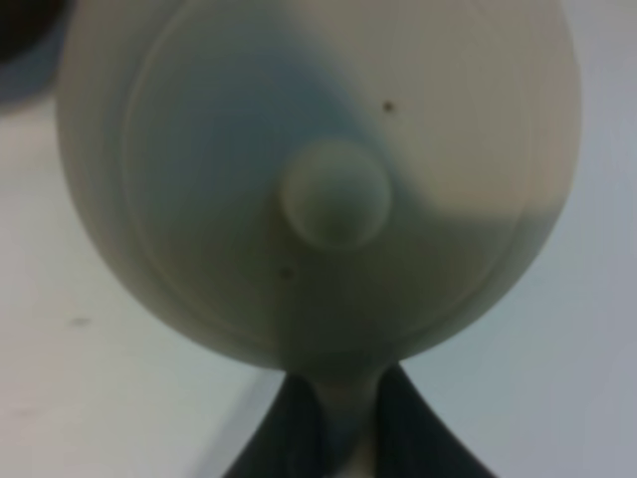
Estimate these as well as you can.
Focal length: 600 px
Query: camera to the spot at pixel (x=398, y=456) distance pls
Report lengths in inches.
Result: I'd estimate 3.4 inches.
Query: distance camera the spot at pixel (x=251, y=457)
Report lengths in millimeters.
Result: About 86 millimeters from the camera.
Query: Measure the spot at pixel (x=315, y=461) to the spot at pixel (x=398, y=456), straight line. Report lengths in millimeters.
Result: approx 17 millimeters
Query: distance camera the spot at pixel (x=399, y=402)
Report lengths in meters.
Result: Looks like 0.099 meters.
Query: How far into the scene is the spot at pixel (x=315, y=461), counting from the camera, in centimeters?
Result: Around 9.7 centimeters.
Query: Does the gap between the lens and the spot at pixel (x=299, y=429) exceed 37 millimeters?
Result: Yes.
